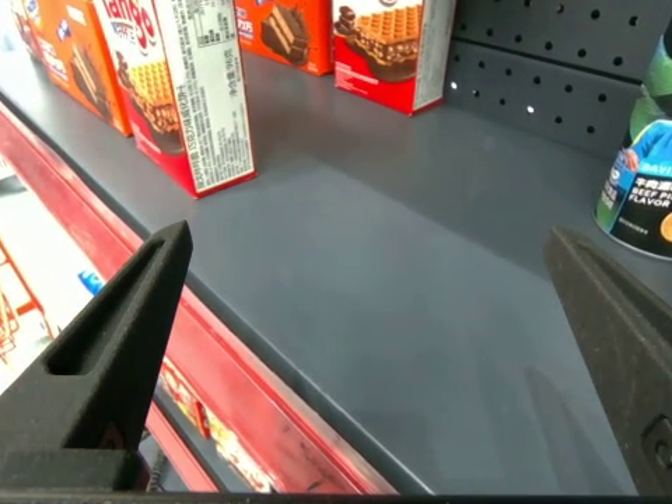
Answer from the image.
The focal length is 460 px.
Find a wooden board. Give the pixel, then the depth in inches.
not in the image
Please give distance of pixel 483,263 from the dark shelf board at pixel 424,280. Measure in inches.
1.5
